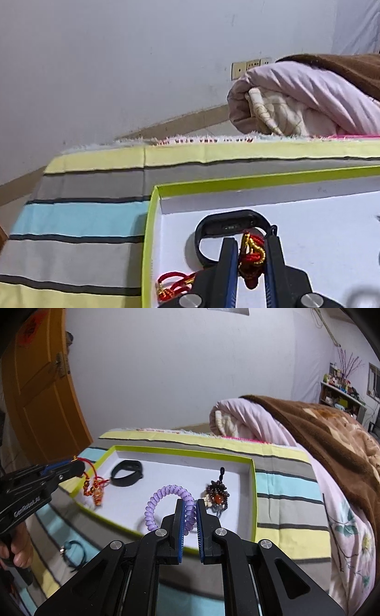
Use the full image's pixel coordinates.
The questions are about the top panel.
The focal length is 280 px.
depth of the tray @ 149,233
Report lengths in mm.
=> 206 mm
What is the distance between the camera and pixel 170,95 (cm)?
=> 127.6 cm
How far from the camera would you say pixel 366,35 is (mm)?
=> 1703 mm
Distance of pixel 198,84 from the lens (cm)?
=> 131.4 cm
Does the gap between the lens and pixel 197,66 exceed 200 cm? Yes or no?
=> no
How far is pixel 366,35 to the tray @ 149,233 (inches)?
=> 87.3 in
